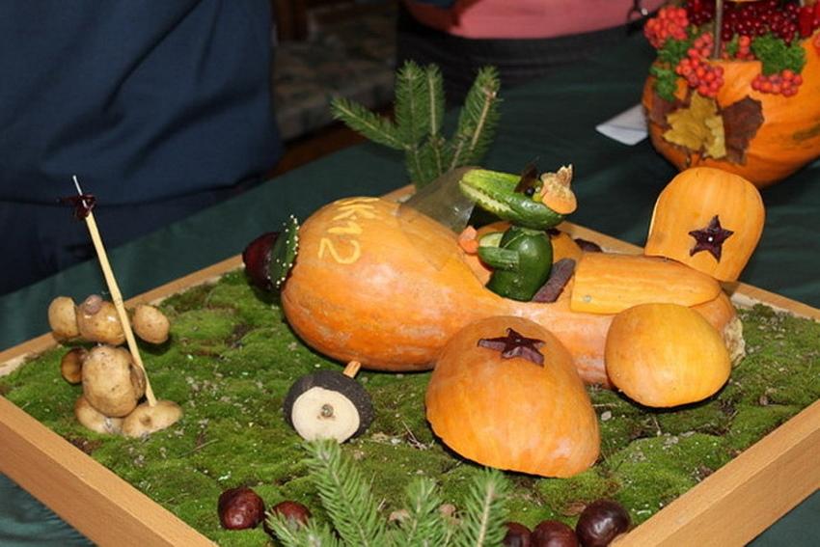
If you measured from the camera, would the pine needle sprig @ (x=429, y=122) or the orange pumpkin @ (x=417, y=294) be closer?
It's the orange pumpkin.

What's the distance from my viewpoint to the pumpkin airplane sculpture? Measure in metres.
Its depth is about 1.43 m.

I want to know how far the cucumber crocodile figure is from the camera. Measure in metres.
1.40 m from the camera.

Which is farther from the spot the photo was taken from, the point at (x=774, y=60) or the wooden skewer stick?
The point at (x=774, y=60) is the more distant one.

